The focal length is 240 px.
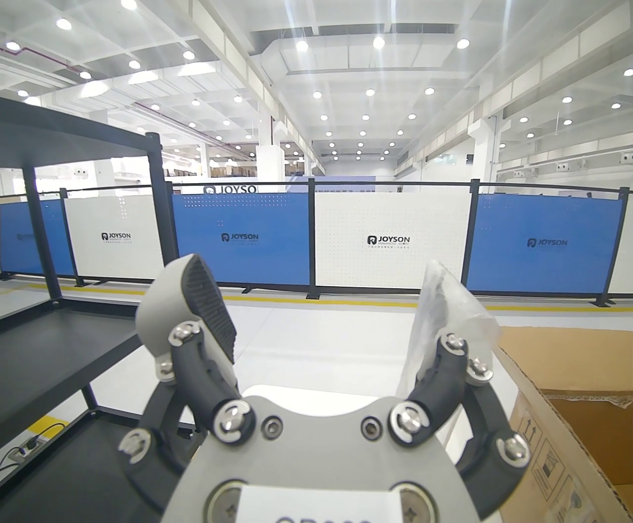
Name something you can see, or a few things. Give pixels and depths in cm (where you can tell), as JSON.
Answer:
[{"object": "open cardboard box", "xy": [568, 356], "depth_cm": 28.6}, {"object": "clear plastic bag", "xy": [456, 301]}]

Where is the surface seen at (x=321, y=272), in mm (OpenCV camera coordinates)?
(-11, 110, 2399)

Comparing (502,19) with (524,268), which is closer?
(524,268)

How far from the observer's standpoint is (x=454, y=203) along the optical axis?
6.919 ft

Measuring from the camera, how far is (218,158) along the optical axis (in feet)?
31.793

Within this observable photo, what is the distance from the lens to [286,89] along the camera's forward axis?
28.550 feet

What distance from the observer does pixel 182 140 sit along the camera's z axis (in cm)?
914.6

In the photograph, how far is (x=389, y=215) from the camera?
2193 millimetres

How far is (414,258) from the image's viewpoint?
2.268 meters

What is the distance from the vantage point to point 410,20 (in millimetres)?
4947

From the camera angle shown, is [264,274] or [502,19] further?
[502,19]

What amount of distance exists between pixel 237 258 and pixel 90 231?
1713mm

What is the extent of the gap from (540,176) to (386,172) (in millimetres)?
5232

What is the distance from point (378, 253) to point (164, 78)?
895.6 centimetres

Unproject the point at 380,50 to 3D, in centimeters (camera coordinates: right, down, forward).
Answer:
(155.9, -573.0, 615.8)

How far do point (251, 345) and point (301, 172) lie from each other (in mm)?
9392

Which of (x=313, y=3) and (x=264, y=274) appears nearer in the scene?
(x=264, y=274)

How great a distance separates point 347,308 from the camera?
224.7 centimetres
